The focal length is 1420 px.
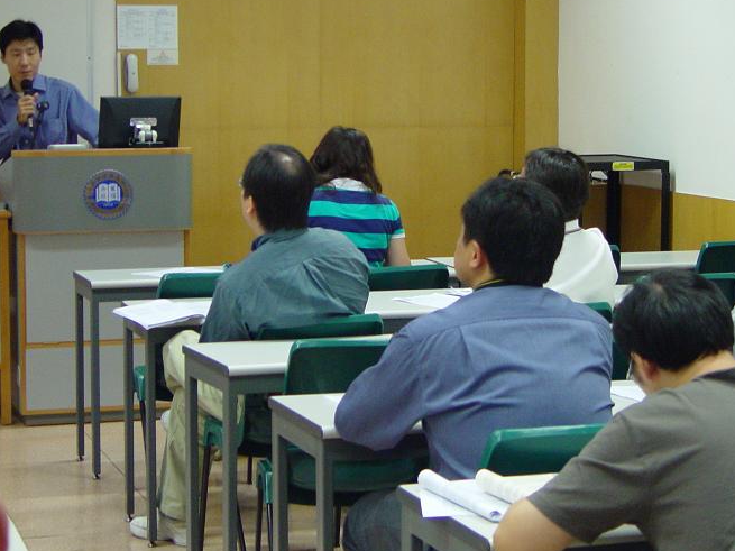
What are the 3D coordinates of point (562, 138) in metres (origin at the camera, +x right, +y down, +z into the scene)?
(1.24, -0.87, 9.01)

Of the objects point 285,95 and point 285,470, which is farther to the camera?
point 285,95

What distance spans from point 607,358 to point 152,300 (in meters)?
2.53

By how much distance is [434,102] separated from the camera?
9.02m

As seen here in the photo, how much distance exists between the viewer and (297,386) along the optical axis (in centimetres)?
360

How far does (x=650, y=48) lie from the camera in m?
7.93

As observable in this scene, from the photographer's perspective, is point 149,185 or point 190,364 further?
point 149,185

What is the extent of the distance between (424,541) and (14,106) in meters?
5.17

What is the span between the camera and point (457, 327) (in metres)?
2.88

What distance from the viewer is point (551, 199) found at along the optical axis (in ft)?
9.96

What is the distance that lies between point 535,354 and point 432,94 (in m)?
6.25

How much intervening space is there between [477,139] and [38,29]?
3.09 meters

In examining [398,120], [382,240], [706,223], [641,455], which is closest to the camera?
[641,455]

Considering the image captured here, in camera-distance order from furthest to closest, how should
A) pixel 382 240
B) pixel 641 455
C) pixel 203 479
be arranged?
pixel 382 240 > pixel 203 479 > pixel 641 455

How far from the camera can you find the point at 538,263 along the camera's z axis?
3.01 m

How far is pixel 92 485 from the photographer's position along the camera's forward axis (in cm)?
554

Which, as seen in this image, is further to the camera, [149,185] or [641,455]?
[149,185]

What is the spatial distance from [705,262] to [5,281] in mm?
3080

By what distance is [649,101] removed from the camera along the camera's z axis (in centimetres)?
796

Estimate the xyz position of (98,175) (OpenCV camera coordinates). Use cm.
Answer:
(-119, -44, 633)

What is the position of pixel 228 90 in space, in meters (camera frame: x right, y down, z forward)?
(-0.84, -1.12, 8.60)

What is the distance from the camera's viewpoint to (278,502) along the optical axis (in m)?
3.44

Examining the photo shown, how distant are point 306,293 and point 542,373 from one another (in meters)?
1.38
